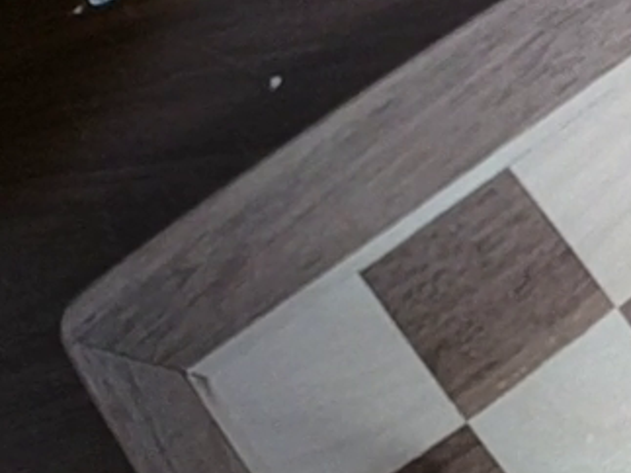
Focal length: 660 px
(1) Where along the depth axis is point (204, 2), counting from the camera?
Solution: 148mm
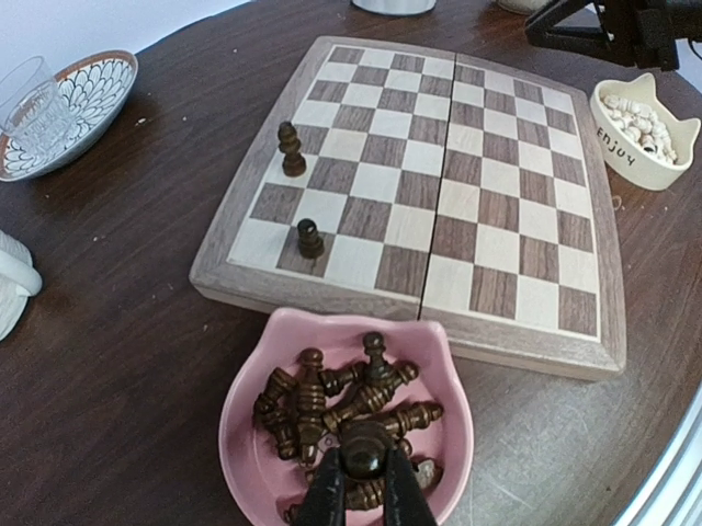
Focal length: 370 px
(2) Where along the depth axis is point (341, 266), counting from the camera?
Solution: 217mm
